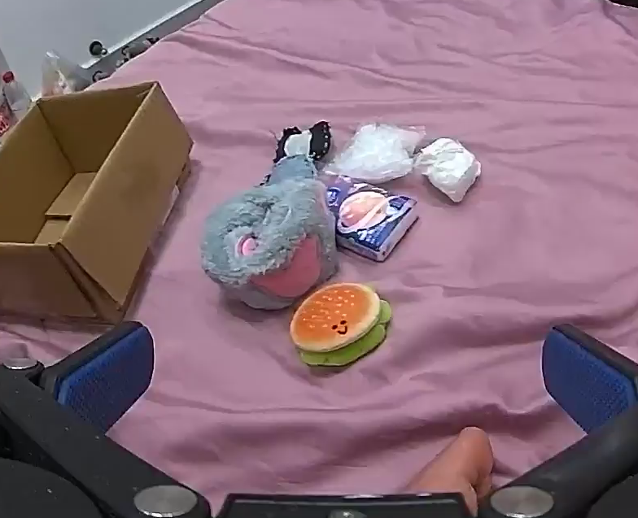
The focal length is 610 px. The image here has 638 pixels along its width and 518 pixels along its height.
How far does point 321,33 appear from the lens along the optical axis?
0.688 m

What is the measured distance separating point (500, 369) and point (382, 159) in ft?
0.638

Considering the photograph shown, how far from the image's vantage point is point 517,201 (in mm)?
444

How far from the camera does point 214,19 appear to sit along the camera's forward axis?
78.7 cm

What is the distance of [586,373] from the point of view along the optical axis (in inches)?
4.23

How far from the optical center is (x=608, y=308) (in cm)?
36.1

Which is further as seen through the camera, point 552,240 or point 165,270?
point 165,270

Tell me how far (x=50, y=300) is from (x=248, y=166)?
0.219m

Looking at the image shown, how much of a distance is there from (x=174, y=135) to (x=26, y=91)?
121.7 cm

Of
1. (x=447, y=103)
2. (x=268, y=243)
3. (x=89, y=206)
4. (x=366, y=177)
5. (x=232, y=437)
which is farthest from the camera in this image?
(x=447, y=103)

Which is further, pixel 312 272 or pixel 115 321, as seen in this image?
pixel 115 321

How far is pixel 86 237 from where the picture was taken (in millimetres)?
411

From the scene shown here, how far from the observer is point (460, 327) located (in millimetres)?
370

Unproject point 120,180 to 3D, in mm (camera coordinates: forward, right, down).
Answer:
(451, -154, -58)

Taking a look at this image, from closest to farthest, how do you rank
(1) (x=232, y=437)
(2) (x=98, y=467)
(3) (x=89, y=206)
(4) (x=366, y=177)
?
(2) (x=98, y=467) < (1) (x=232, y=437) < (3) (x=89, y=206) < (4) (x=366, y=177)

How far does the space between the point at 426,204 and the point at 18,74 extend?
1427 millimetres

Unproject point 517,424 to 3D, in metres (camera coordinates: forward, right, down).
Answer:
(0.332, 0.113, 0.099)

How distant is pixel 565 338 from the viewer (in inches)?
4.66

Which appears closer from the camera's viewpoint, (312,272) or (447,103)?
(312,272)

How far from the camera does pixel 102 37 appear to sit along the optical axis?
1607 millimetres

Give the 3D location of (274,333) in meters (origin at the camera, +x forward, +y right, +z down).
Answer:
(0.410, -0.030, 0.051)

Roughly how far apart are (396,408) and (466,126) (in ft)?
0.912

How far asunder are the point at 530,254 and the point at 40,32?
4.999 feet
